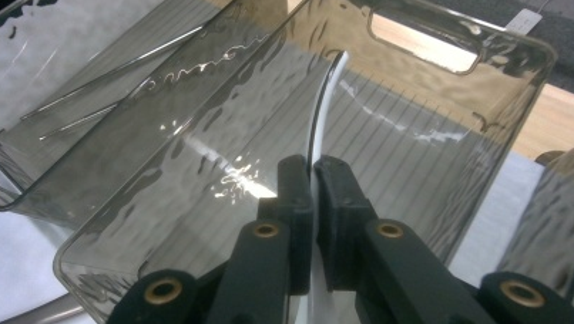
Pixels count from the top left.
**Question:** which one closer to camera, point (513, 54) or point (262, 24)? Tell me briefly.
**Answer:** Looks like point (513, 54).

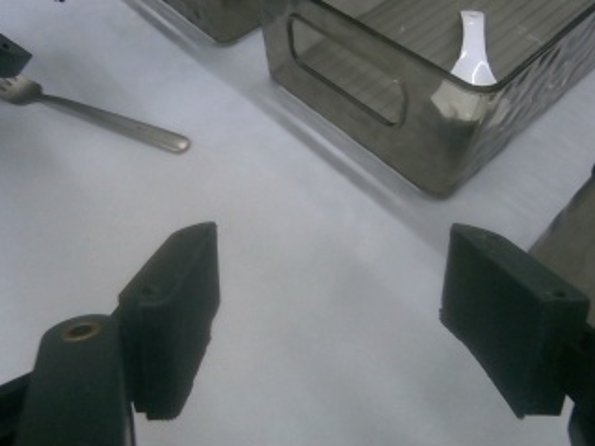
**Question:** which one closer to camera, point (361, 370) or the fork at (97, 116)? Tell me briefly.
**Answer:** Looks like point (361, 370).

